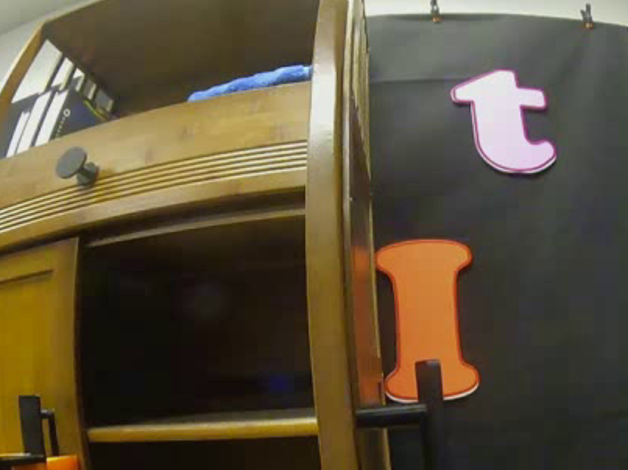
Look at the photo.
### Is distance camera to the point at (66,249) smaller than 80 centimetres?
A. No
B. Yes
B.

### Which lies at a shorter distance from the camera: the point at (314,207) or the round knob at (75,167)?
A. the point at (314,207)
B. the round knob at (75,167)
A.

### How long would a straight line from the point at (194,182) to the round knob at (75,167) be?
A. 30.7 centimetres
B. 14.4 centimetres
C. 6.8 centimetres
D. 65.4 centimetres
B.

